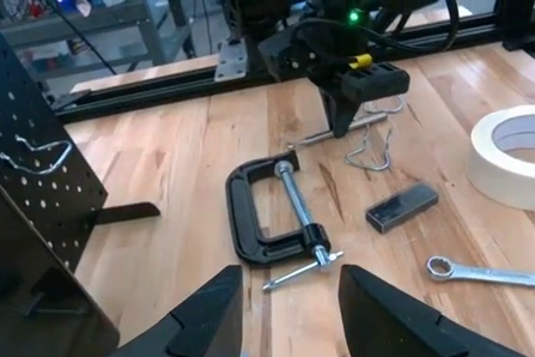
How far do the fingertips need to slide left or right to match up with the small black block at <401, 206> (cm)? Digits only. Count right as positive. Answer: 11.7
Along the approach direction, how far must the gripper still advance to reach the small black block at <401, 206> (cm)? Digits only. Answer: 23.8
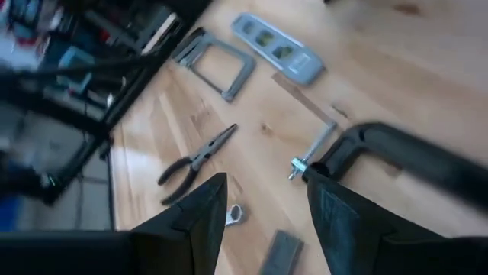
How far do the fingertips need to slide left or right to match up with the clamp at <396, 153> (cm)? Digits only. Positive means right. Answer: 10.6
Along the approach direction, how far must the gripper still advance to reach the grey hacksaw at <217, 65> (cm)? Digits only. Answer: 34.6
